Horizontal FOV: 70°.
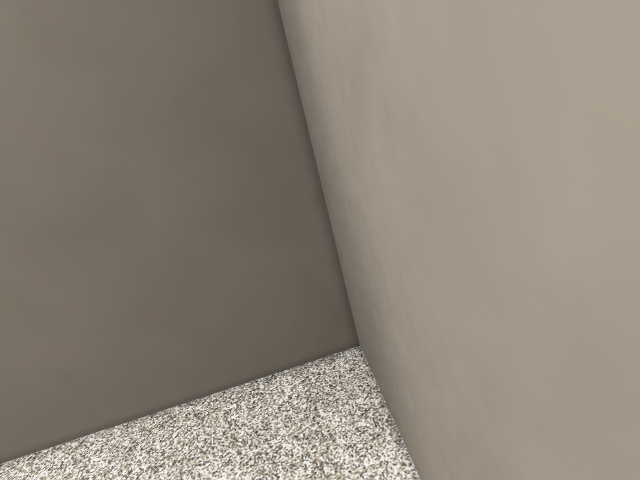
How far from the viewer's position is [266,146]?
138.9cm

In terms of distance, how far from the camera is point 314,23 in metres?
0.864

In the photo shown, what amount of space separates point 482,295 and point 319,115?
76.4 cm

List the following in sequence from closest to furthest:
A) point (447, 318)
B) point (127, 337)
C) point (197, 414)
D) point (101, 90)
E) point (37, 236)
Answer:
1. point (447, 318)
2. point (101, 90)
3. point (37, 236)
4. point (127, 337)
5. point (197, 414)

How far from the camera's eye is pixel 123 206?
4.514ft

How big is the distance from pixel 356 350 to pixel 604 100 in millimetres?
1631

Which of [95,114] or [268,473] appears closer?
[95,114]

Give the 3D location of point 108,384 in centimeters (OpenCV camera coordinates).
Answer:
(-76.4, 52.2, 163.6)

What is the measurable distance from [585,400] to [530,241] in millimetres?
126

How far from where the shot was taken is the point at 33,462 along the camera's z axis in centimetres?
165.6

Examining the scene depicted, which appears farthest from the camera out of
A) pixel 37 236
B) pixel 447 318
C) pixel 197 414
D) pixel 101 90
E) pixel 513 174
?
pixel 197 414

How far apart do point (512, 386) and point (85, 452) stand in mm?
1693

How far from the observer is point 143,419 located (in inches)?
67.71

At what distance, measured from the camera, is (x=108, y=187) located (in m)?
1.343

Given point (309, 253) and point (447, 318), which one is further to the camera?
point (309, 253)

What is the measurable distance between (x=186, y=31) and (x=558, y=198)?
1.175 metres

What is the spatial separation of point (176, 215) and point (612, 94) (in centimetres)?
133.4

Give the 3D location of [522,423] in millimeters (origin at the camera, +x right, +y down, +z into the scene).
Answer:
(209, 190, 468)

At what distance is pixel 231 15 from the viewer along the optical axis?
48.00 inches

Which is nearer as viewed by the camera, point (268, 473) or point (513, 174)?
point (513, 174)

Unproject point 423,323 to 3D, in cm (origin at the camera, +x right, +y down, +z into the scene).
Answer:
(16.9, 13.6, 73.8)

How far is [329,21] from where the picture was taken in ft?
2.457

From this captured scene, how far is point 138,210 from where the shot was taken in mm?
1391
